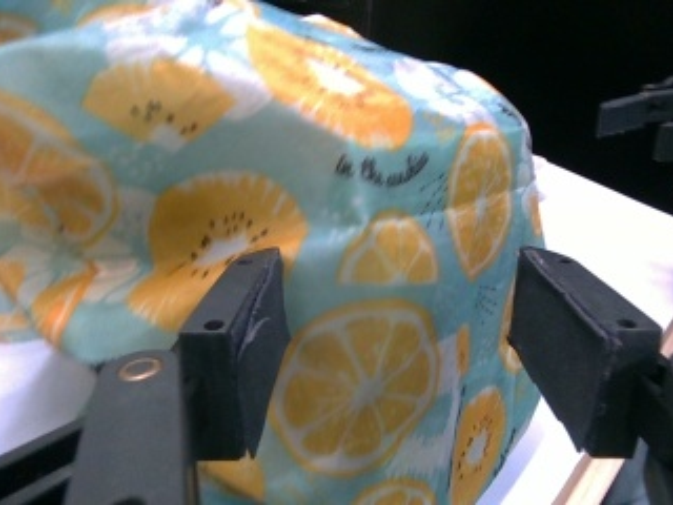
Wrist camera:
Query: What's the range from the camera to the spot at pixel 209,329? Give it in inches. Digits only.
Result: 2.8
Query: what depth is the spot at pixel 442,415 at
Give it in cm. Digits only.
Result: 14.4
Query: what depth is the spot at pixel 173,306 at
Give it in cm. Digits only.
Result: 9.6
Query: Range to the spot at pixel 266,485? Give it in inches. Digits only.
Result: 4.2
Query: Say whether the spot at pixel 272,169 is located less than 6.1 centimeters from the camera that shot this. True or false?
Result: false
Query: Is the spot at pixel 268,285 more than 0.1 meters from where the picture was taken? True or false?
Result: false
